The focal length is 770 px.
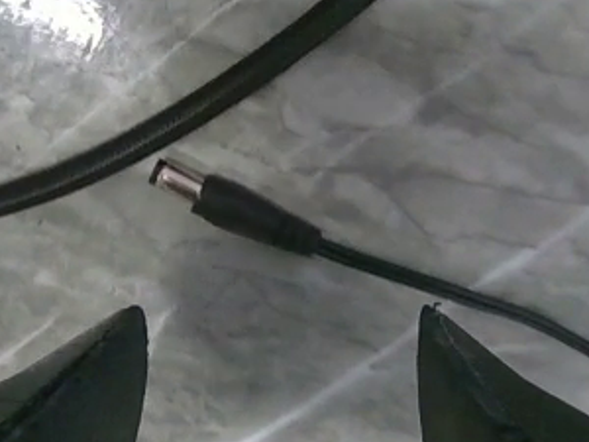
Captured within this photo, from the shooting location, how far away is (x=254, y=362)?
0.17m

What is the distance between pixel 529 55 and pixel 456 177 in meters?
0.03

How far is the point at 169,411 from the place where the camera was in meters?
0.17

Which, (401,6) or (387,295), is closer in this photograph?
(401,6)

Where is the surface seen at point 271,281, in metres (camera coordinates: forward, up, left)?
(0.161, -0.013, 0.005)

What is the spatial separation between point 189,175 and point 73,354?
1.86 inches

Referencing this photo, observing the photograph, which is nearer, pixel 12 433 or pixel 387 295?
pixel 12 433

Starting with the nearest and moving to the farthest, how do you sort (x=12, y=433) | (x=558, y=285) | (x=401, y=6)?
(x=12, y=433), (x=401, y=6), (x=558, y=285)

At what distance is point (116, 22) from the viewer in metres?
0.14

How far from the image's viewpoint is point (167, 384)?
0.17m

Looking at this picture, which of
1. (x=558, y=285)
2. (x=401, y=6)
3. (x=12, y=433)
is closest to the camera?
(x=12, y=433)

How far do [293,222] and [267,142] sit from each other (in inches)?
0.68

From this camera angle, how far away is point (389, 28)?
140 millimetres

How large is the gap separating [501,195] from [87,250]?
0.08 meters

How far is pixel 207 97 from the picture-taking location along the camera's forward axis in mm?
144

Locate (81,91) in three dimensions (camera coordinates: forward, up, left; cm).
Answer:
(14.5, 2.4, 4.0)

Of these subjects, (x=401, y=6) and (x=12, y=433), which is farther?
(x=401, y=6)

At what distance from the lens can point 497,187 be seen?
0.15m

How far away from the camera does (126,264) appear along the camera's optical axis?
0.16m

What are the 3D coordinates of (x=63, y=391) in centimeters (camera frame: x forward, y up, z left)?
(10.1, -2.2, 3.0)

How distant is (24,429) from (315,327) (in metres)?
0.09

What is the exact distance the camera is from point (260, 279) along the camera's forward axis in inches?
6.34
